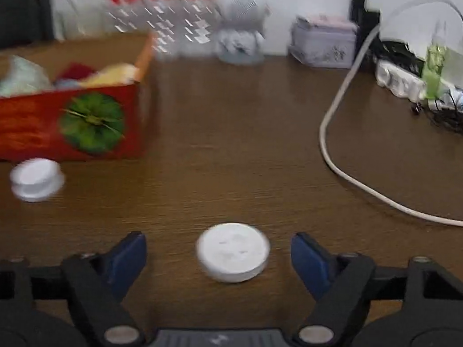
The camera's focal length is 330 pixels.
Jaw opening for the flat white disc?
Options: 26 centimeters | 4 centimeters | 14 centimeters | 8 centimeters
4 centimeters

From this vantage point, how far off is the brown table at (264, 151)?
Options: 30 centimeters | 55 centimeters
30 centimeters

Estimate the distance from the camera to the flat white disc.
Options: 178 centimeters | 18 centimeters | 83 centimeters | 39 centimeters
18 centimeters

